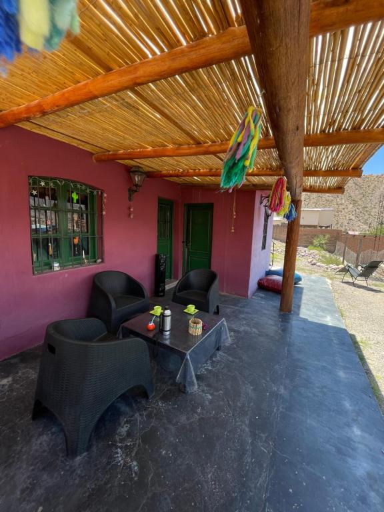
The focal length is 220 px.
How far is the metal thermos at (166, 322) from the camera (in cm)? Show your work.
Edge pixels: (166, 307), (165, 335)
Physical span parallel to the image plane ~ 28.7 cm
Span in the image = sqrt((166 - 165)**2 + (335 - 307)**2) = 28 px
Distance = focal length * physical span / span in the image = 220 * 28.7 / 28 = 225.5 cm
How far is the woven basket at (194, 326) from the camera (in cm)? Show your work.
Edge pixels: (195, 318), (195, 336)
Physical span parallel to the image plane ~ 18.8 cm
Span in the image = 336 - 318 = 18 px
Distance = focal length * physical span / span in the image = 220 * 18.8 / 18 = 229.8 cm
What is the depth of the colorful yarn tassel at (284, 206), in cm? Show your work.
Edge pixels: (289, 192), (279, 216)
Physical span parallel to the image plane ~ 37.5 cm
Span in the image = sqrt((289 - 279)**2 + (216 - 192)**2) = 26 px
Distance = focal length * physical span / span in the image = 220 * 37.5 / 26 = 317.3 cm
